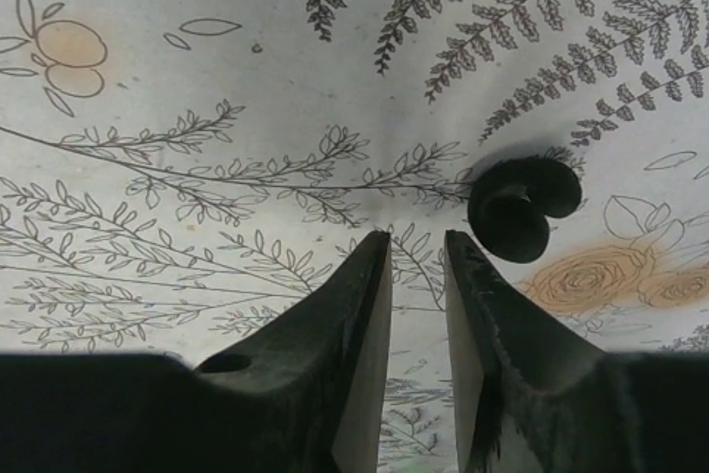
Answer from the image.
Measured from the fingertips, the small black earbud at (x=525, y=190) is 1 in away.
